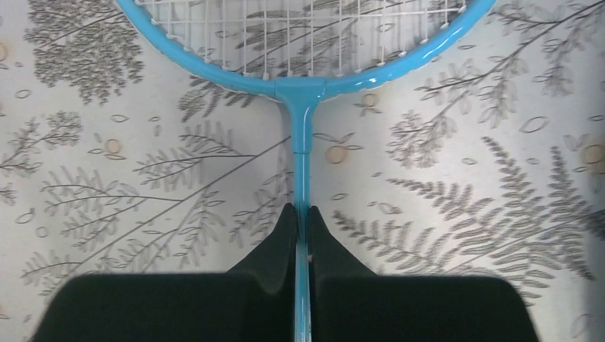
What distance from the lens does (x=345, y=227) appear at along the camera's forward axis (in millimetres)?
151

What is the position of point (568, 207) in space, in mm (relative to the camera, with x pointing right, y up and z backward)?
(113, -16, -137)

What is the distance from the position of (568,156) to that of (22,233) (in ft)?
0.863

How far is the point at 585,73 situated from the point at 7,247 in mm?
285

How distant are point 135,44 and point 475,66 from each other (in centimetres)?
14.9

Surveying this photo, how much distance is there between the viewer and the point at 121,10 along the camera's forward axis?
0.497ft

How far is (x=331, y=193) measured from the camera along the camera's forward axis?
0.492 ft

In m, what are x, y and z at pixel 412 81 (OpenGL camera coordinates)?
(0.046, 0.038, -0.139)

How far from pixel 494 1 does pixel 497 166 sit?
0.216 feet

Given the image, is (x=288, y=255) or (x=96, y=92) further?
(x=96, y=92)

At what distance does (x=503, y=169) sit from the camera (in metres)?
0.139

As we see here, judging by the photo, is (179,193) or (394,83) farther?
(179,193)

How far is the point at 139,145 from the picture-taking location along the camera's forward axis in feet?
0.523

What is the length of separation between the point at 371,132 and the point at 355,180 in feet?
0.073

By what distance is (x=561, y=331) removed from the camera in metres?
0.145

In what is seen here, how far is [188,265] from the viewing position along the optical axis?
16.5 centimetres

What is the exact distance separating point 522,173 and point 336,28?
0.100 meters

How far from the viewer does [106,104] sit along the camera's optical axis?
0.159 metres

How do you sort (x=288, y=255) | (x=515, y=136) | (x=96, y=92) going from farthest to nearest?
(x=96, y=92) → (x=515, y=136) → (x=288, y=255)

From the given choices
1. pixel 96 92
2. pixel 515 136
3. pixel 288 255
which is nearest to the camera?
pixel 288 255

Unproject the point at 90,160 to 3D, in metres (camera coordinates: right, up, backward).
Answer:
(-0.104, 0.005, -0.164)

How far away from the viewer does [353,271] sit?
3.07 inches
